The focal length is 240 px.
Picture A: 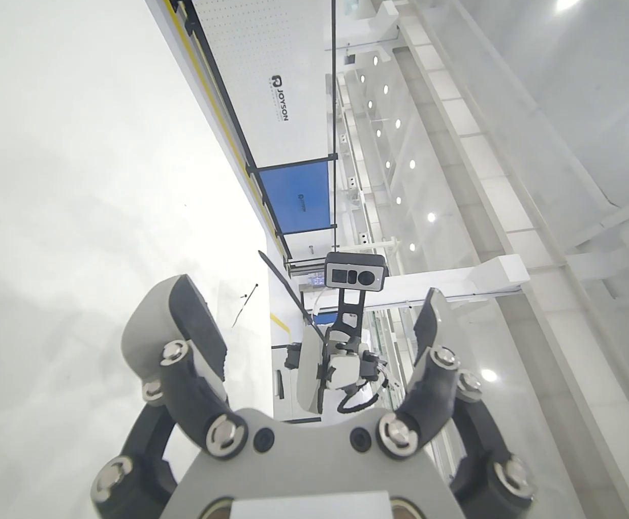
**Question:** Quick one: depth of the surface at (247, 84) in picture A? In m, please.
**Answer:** 1.9

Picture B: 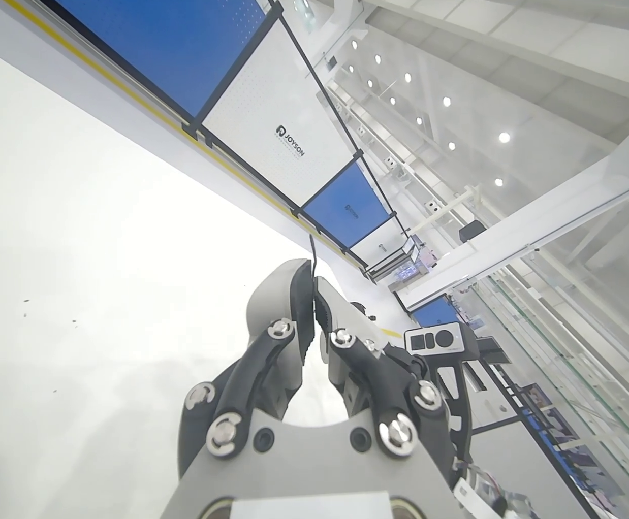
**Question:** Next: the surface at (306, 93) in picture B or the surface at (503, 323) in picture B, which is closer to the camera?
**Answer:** surface at (306, 93) in picture B

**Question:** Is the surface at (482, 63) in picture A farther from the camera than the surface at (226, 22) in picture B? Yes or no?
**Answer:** Yes.

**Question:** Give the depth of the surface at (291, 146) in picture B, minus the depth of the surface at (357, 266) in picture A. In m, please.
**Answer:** 2.0

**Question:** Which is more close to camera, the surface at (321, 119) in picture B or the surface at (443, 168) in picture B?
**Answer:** surface at (321, 119) in picture B

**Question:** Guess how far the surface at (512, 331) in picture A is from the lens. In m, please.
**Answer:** 2.9

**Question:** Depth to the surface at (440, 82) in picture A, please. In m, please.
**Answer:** 3.9

